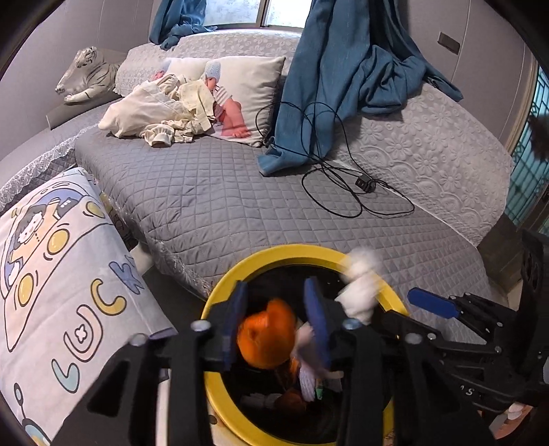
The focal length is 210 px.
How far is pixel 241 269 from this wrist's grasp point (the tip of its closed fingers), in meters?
0.109

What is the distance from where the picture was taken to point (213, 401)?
0.125 m

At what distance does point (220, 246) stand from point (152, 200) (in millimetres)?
221

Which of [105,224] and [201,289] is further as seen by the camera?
[201,289]

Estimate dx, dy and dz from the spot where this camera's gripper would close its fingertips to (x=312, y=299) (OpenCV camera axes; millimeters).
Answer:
(19, -1, -27)

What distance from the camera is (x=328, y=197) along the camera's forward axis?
1.871ft

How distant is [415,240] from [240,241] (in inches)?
19.70

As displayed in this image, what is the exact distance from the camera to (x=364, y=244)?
0.466 meters

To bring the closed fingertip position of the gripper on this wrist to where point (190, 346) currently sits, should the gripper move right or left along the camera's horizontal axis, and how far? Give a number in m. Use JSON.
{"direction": "left", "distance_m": 0.031}

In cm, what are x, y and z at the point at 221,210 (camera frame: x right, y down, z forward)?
(-11.6, -4.9, 44.5)

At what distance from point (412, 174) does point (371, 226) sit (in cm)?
33.8

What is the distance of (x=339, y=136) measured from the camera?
27.24 inches

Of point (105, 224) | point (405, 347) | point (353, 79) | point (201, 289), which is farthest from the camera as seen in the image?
point (353, 79)

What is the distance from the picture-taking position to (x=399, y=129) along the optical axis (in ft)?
1.927

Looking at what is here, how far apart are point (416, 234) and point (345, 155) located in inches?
15.16

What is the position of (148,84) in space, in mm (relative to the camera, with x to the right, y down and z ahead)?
(-498, -586, 559)

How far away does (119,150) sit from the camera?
1.827ft

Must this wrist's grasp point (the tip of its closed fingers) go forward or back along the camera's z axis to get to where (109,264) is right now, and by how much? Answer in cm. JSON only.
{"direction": "forward", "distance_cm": 7.0}

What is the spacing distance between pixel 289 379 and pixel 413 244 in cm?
47.9

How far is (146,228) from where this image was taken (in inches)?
18.35

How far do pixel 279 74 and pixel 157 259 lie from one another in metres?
0.752

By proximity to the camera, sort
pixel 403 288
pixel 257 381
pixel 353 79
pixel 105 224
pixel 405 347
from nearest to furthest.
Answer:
pixel 405 347
pixel 105 224
pixel 257 381
pixel 403 288
pixel 353 79

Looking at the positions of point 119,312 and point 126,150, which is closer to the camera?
point 119,312

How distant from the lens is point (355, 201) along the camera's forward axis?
59.1 cm

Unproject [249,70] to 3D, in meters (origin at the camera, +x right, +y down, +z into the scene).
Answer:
(-0.093, -0.599, 0.600)

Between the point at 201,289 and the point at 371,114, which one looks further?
the point at 371,114

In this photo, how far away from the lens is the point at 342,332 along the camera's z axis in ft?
0.247
